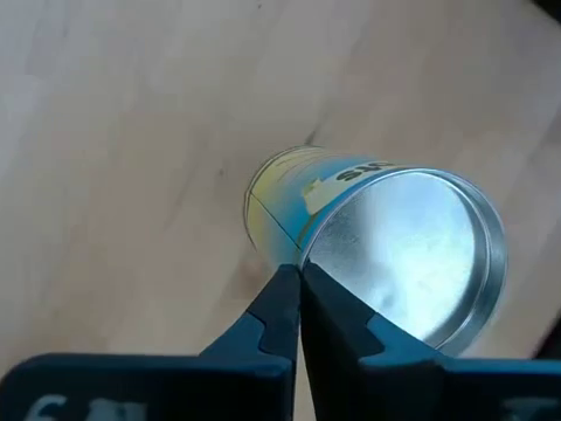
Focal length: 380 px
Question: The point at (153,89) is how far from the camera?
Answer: About 0.212m.

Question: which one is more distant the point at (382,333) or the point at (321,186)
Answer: The point at (321,186).

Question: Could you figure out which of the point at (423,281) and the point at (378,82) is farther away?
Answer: The point at (378,82).

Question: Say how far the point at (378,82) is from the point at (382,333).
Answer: About 0.201m.

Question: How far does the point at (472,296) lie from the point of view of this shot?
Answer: About 0.144m.

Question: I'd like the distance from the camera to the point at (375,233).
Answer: About 0.133m.

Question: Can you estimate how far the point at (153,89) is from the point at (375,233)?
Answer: About 0.152m.

